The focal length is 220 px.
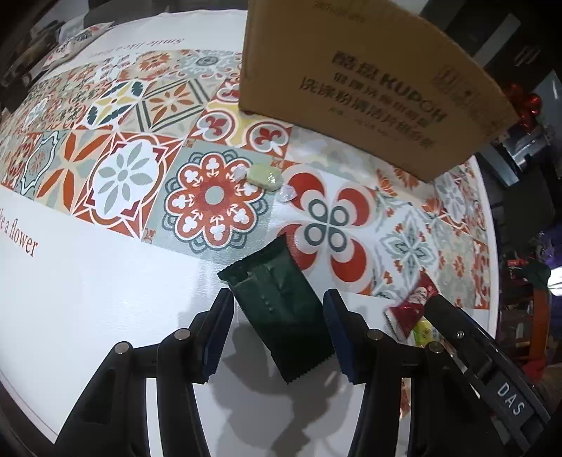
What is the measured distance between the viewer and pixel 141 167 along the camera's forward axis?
0.500 ft

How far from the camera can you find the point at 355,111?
0.153 m

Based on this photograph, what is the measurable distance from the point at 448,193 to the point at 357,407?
0.895 feet

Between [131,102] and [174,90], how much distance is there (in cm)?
5.4

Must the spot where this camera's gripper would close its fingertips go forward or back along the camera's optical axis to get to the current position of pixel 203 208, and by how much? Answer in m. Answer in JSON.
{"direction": "forward", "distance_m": 0.023}

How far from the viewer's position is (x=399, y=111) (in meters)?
0.135

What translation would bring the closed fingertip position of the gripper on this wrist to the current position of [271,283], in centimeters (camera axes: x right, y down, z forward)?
(-0.4, -0.7, 0.5)

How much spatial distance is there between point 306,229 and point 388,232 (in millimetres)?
80

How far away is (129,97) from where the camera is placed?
0.562ft

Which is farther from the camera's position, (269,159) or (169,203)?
(269,159)

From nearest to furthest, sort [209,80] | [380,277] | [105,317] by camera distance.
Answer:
1. [105,317]
2. [380,277]
3. [209,80]

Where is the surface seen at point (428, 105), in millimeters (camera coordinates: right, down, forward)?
(119, -106, 115)

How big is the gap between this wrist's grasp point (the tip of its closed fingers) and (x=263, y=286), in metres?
0.011

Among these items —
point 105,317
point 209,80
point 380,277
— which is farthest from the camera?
point 209,80

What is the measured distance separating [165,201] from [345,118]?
0.167 m

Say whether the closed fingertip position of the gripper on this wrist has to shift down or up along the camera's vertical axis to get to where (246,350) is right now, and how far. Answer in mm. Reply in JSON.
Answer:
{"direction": "down", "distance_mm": 41}

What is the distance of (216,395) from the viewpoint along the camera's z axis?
11.9 centimetres

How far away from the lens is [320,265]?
0.158 meters

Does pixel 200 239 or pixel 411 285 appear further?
pixel 411 285

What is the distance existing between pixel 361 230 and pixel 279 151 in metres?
0.099

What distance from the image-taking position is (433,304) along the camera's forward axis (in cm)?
11.1

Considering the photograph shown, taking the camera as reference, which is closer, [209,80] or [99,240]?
[99,240]

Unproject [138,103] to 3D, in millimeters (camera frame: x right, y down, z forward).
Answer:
(-158, -153, 170)

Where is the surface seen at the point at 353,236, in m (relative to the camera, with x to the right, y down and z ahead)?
(0.062, -0.002, 0.170)

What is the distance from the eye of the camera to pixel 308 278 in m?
0.153

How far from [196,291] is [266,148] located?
130mm

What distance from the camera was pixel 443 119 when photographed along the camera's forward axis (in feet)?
0.392
